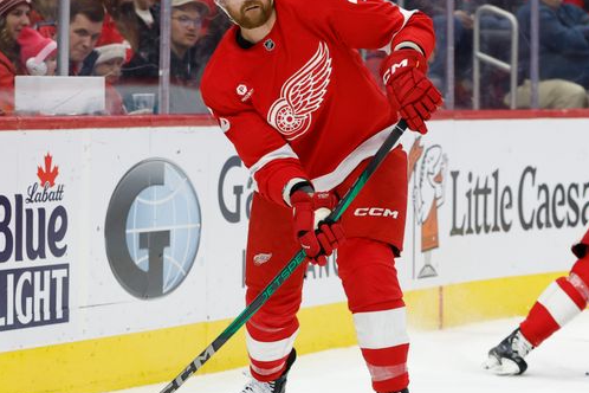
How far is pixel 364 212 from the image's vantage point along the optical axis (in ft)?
22.4

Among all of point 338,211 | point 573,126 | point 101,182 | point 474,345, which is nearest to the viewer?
point 338,211

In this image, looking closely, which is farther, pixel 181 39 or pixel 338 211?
pixel 181 39

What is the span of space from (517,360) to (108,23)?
5.33ft

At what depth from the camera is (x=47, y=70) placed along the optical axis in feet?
28.9

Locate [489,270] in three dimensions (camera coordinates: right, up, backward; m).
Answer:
(0.76, -0.29, -11.91)

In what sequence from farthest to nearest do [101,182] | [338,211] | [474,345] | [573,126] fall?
[573,126], [474,345], [101,182], [338,211]

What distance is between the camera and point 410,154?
1108cm

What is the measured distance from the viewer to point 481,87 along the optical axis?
12113mm

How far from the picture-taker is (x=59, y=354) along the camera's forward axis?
837cm

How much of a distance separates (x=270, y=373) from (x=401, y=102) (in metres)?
1.19

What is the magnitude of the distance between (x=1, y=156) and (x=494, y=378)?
1.96m

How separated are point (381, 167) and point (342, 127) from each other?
0.51ft

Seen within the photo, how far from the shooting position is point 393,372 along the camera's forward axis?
6770 mm

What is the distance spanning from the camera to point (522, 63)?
12.5 metres

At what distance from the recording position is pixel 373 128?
7042 millimetres

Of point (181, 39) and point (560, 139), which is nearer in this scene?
point (181, 39)

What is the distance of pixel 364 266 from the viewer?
674 cm

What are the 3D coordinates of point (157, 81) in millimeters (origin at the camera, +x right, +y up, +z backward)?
(-432, 364, -9576)

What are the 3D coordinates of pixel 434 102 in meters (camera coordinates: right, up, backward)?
(0.30, 0.20, -6.58)

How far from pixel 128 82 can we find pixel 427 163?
216 centimetres

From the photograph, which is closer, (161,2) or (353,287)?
(353,287)

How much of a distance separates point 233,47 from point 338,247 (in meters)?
0.52
